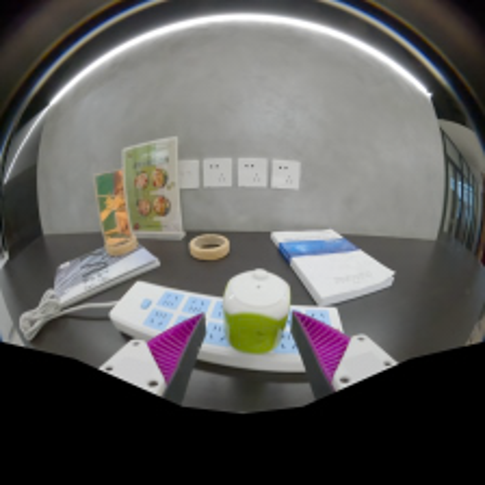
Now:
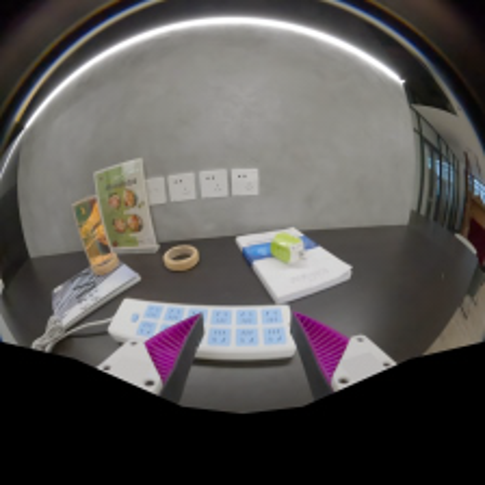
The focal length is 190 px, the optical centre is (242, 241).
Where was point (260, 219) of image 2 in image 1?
[298, 217]
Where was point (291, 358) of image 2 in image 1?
hidden
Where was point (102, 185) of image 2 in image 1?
[130, 162]
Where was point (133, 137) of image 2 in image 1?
[168, 117]
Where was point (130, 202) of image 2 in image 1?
[159, 182]
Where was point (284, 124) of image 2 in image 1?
[327, 120]
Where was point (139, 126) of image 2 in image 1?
[176, 107]
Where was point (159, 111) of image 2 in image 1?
[198, 93]
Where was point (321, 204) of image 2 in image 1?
[360, 208]
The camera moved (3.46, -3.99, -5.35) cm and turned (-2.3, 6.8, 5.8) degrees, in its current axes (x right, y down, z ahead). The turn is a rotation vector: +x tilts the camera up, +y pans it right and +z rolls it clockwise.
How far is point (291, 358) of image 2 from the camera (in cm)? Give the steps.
In image 1: hidden, so can't triangulate
Depth ≈ 24.9 cm
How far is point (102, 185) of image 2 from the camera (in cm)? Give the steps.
In image 1: (130, 162)
Lens distortion: too large to triangulate
Depth ≈ 48.1 cm
